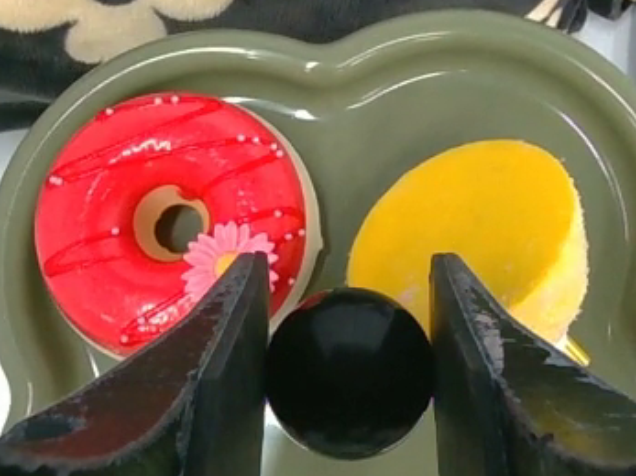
sensor-to-surface at [294, 70] distance	21 centimetres
the surface at [41, 99] camera range	37 centimetres
the surface at [48, 392] observed depth	19 centimetres
